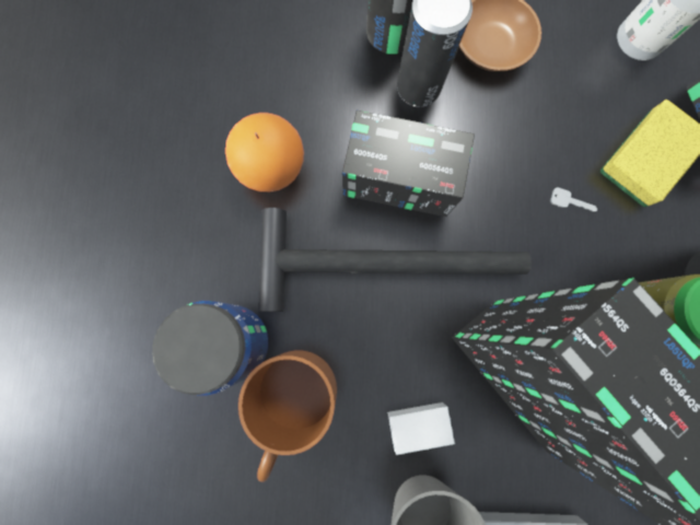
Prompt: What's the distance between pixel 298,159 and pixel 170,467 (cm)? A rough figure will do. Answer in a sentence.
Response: Pixel 298,159 and pixel 170,467 sit about 35 centimeters from each other.

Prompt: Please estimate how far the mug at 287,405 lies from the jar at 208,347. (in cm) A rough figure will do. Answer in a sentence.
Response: The 3D distance between the mug at 287,405 and the jar at 208,347 comes to 13 centimeters.

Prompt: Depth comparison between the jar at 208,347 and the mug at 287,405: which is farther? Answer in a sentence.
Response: Seen from the camera, of the jar at 208,347 and the mug at 287,405 the further one is the mug.

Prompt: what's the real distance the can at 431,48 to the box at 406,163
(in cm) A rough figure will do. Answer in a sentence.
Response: A straight line from the can at 431,48 to the box at 406,163 would be 11 centimeters long.

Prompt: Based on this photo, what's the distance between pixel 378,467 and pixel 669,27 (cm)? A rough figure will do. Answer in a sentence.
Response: Pixel 669,27 lies at a distance from pixel 378,467 of about 56 centimeters.

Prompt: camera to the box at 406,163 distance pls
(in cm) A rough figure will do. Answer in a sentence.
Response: The box at 406,163 is at a depth of 42 centimeters.

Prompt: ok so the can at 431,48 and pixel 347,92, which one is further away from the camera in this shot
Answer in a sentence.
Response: Ranking the can at 431,48 and pixel 347,92 by depth, the farther comes out as pixel 347,92.

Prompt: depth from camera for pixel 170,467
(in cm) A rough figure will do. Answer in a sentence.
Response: Judging by eye, pixel 170,467 is 44 centimeters from the camera.

